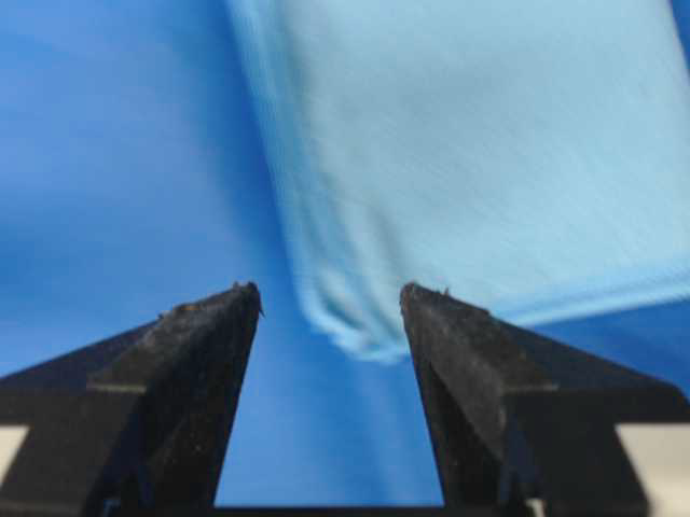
Depth check: which is nearer the camera, point [460, 327] or point [671, 335]?
point [460, 327]
Depth check: which is nearer the camera, point [181, 374] or point [57, 274]?
point [181, 374]
Depth check: which is nearer the camera, point [132, 31] or point [604, 418]?
point [604, 418]
